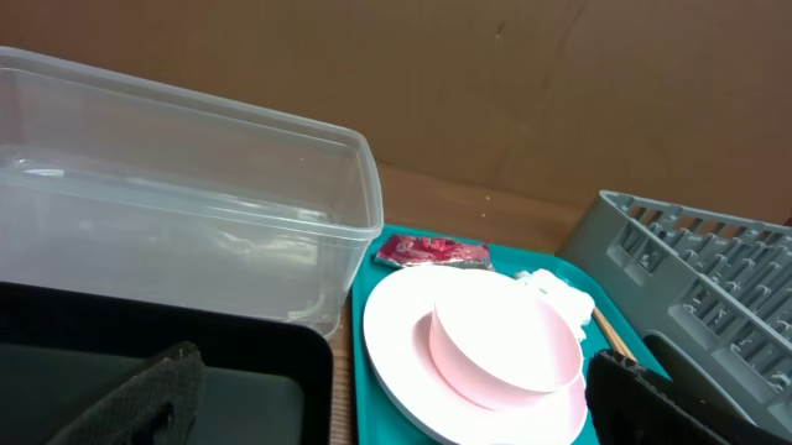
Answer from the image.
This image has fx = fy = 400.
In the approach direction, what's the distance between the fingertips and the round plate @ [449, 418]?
11.2 cm.
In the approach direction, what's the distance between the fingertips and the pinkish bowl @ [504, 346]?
19.3 cm.
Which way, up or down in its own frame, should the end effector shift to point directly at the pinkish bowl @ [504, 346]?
Down.
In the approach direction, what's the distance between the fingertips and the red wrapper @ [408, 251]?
27.3 cm.
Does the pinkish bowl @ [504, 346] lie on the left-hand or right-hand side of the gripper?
Right.
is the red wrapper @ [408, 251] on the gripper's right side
Yes.
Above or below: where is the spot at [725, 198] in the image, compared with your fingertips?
Above.
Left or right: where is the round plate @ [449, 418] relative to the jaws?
Right.
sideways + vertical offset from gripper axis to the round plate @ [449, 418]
Right: 3.6 cm, then down: 16.2 cm.
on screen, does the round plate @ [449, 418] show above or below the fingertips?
Below.
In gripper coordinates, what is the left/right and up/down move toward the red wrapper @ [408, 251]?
Right: 1.2 cm, then down: 12.7 cm.
